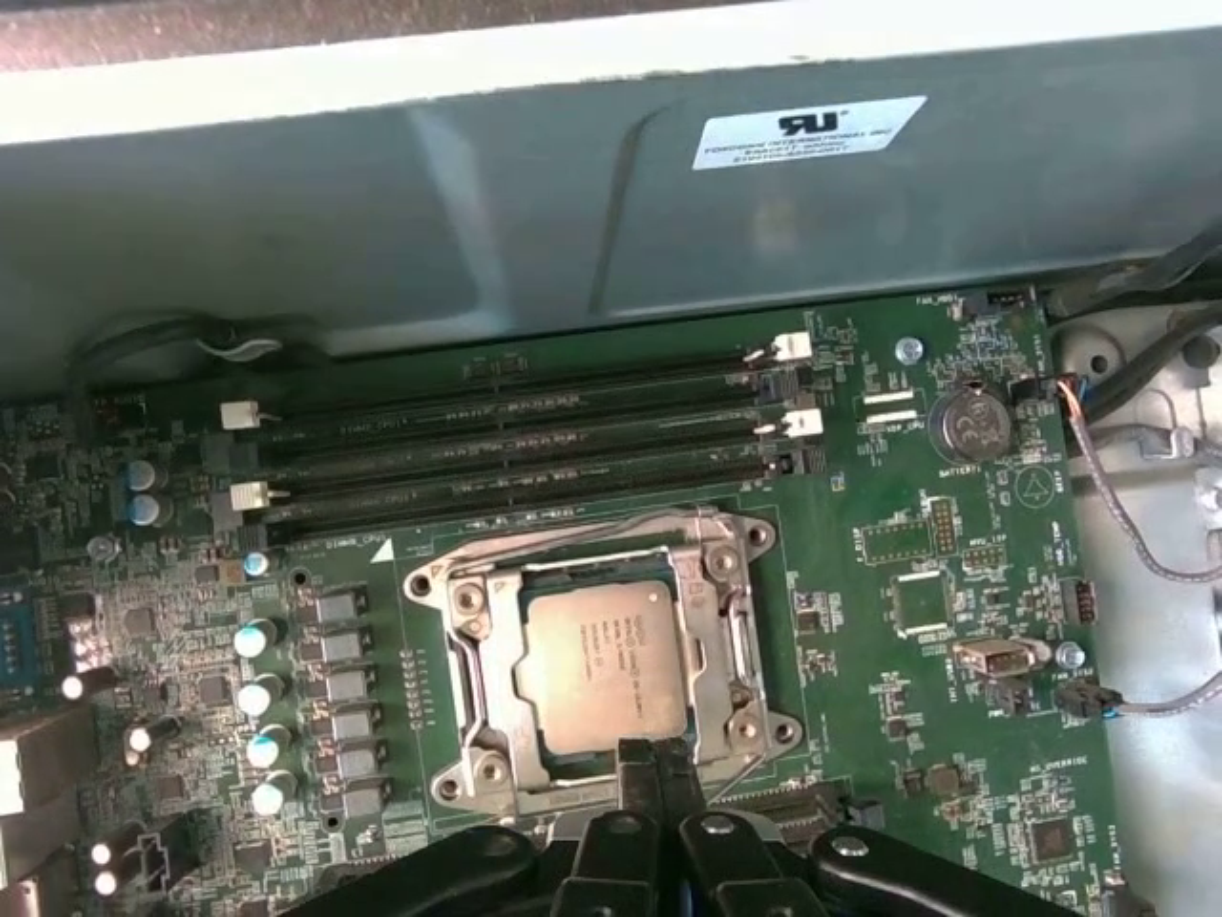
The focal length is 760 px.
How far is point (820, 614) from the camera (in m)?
0.214
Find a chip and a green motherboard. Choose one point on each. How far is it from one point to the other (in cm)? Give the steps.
Chip: pixel (600, 673), depth ≈ 20.1 cm
Green motherboard: pixel (379, 597), depth ≈ 20.5 cm
Gap in the image plane ≈ 6.3 cm
Depth gap = 20.5 − 20.1 = 0.4 cm
Total distance = √(gap in the image plane² + depth gap²) = √(6.3² + 0.4²) = 6.3 cm
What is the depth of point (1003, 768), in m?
0.217
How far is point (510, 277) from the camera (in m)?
0.161
